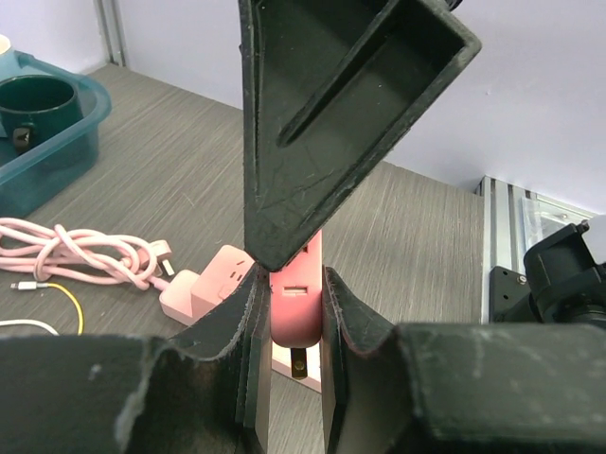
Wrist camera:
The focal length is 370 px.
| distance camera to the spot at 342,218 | 0.51 meters. |
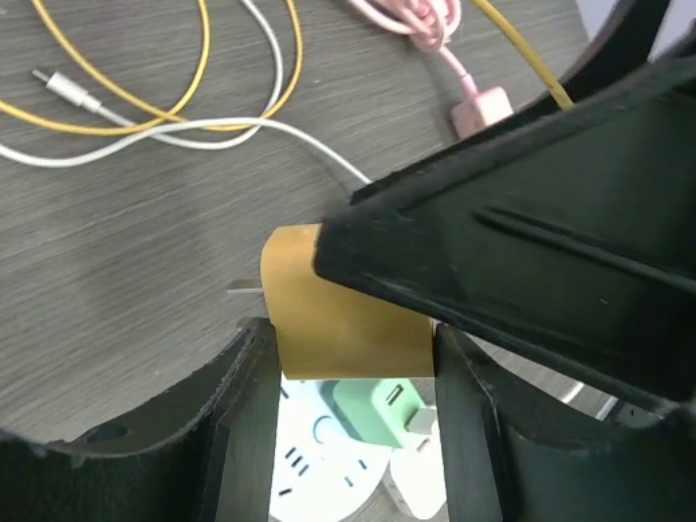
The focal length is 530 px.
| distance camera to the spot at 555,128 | 0.10 meters. |
